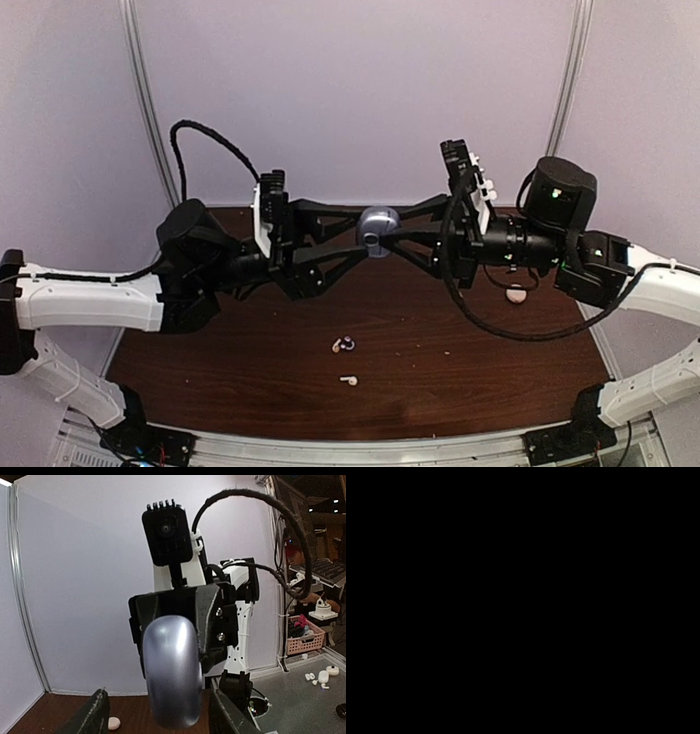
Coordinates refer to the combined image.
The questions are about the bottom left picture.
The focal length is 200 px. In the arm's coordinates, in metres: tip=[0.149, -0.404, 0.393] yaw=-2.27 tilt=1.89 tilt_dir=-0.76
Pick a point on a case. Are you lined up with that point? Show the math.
Case: pixel (173, 670)
Spot straight below the gripper: (159, 700)
Gap right in the picture ~ 0.009 m
Gap up in the picture ~ -0.006 m, after correcting for the viewing angle (in raw pixels, the point is above the landing spot)
Picture right, in the arm's axes = (cos(yaw), sin(yaw)) = (cos(-2.27), sin(-2.27)) = (-0.644, -0.765)
Picture up, in the arm's axes = (-sin(yaw), cos(yaw)) = (0.765, -0.644)
Move = gap right * picture right + gap up * picture up = 0.009 * (-0.644, -0.765) + (-0.006) * (0.765, -0.644) = (-0.010, -0.003) m
Target = tip + move = (0.149, -0.404) + (-0.010, -0.003) = (0.139, -0.407) m
Distance to move = sqrt((-0.010)**2 + (-0.003)**2) = 0.010 m
Lined up (within 0.02 m)? 0.010 < 0.02, so yes
